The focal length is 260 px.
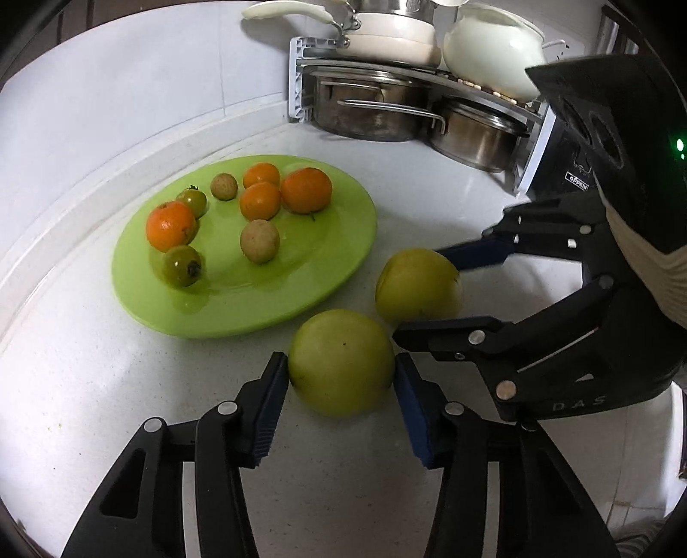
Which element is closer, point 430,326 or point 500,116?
point 430,326

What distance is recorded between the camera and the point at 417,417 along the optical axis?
0.258 feet

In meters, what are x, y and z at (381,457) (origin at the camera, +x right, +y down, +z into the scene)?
(0.020, 0.081, 0.109)

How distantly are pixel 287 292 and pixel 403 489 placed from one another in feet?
0.406

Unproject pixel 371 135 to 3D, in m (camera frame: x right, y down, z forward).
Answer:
(0.046, -0.237, 0.351)

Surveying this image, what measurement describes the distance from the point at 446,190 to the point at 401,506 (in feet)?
0.992

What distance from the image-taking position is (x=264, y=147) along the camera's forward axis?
1.071ft

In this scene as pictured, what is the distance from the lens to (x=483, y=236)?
13.7 cm

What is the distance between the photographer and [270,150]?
316 millimetres

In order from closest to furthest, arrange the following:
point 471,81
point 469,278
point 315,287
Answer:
point 315,287
point 469,278
point 471,81

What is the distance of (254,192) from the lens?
18.5cm

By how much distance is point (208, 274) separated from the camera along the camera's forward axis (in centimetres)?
16.6

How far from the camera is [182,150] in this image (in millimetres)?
268

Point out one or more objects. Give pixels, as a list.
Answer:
- white tabletop (107, 386)

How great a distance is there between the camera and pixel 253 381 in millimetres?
92

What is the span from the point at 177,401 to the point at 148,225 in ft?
0.422

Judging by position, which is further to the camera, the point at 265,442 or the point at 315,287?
the point at 315,287

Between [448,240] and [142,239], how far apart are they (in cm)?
26.3
